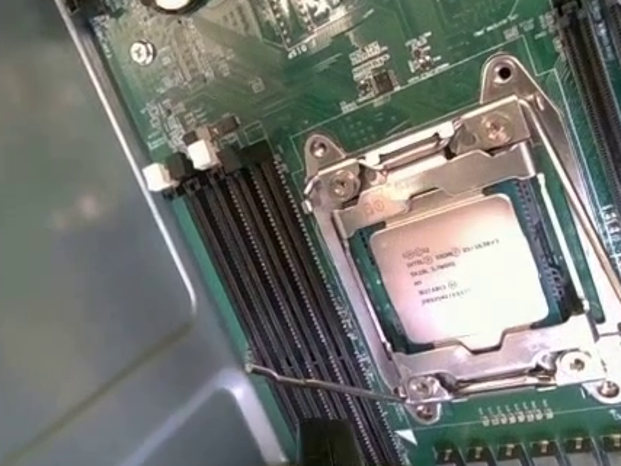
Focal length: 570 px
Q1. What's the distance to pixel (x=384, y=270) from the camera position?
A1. About 17.6 centimetres.

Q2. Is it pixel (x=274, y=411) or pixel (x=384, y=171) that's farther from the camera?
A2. Pixel (x=274, y=411), I'd say.

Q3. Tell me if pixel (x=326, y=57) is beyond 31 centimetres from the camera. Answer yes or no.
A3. no

